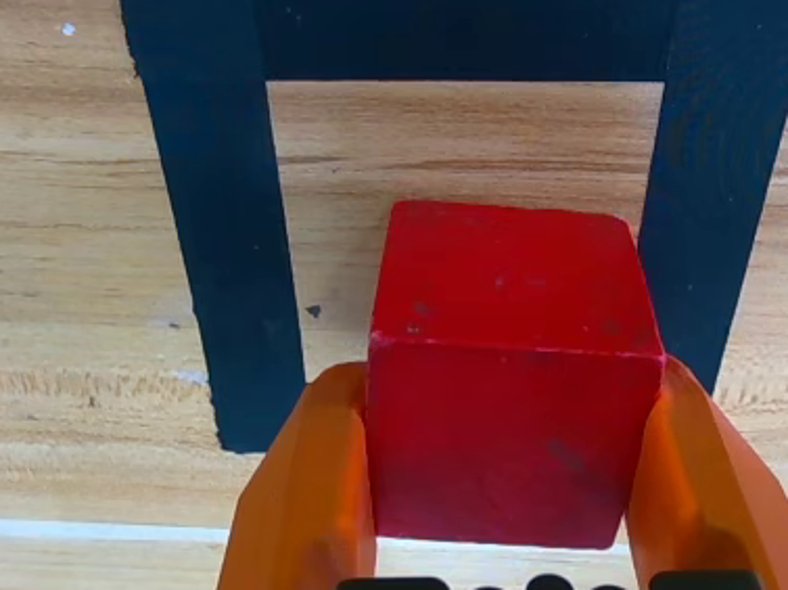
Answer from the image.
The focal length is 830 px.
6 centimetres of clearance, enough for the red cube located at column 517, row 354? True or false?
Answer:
True
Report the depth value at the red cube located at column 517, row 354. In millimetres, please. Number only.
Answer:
114
